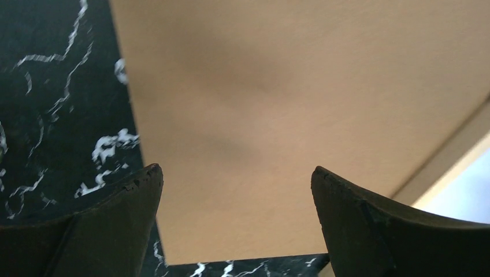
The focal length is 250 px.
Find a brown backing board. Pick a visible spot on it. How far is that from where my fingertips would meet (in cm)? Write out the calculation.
Where the fingertips would meet: pixel (236, 170), depth ≈ 14.9 cm
Brown backing board: pixel (283, 86), depth ≈ 19.8 cm
Forward = object depth − fingertip depth = 19.8 − 14.9 = 4.9 cm
Right of the fingertips ≈ 3.6 cm
Down from the fingertips ≈ -6.1 cm
Distance = √(forward² + right² + down²) = √(4.9² + 3.6² + (-6.1)²) = 8.6 cm
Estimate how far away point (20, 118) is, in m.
0.196
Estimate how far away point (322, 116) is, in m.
0.213
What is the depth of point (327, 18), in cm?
17.7
